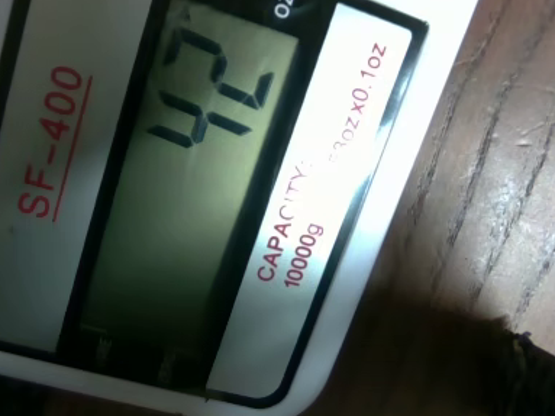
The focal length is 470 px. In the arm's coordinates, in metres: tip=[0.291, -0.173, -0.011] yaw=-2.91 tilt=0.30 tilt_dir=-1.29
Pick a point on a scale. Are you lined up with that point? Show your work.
Scale: at (118, 116)
Spot straight below the gripper: (265, 368)
Offset right in the image: about -0.022 m
Offset up in the image: about 0.049 m
Image right, in the arm's axes = (cos(yaw), sin(yaw)) = (cos(-2.91), sin(-2.91)) = (-0.973, -0.230)
Image up, in the arm's axes = (-sin(yaw), cos(yaw)) = (0.230, -0.973)
Move = offset right * image right + offset up * image up = -0.022 * (-0.973, -0.230) + 0.049 * (0.230, -0.973) = (0.033, -0.043) m
New position = tip + move = (0.291, -0.173) + (0.033, -0.043) = (0.324, -0.216) m
Distance to move = sqrt(0.033^2 + (-0.043)^2) = 0.054 m
Lined up (within 0.02 m)? 0.054 >= 0.02, so no
